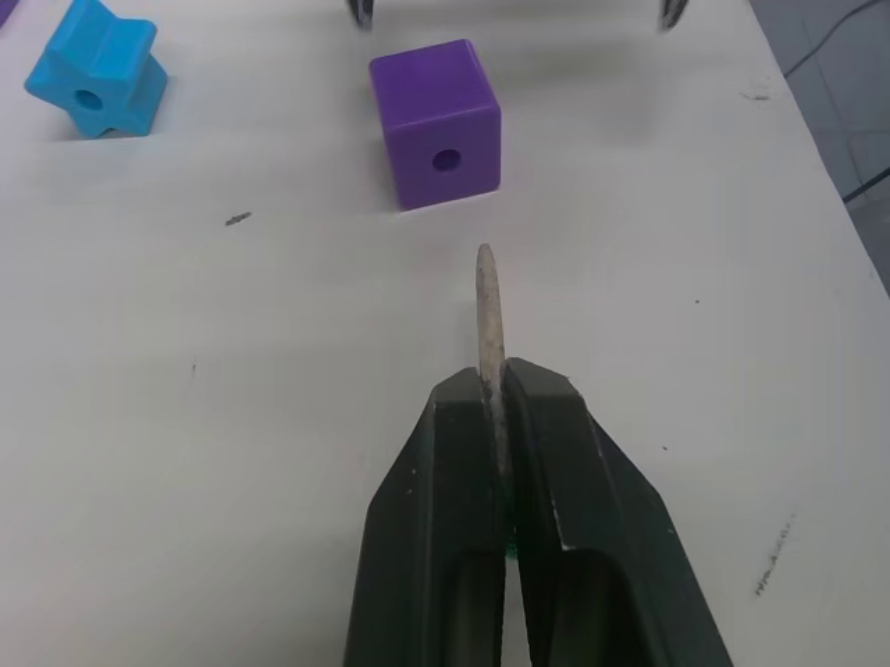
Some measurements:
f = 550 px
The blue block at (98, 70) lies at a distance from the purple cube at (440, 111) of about 11 centimetres.
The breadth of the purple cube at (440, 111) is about 3 centimetres.
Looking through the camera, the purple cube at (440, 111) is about 13 centimetres away.
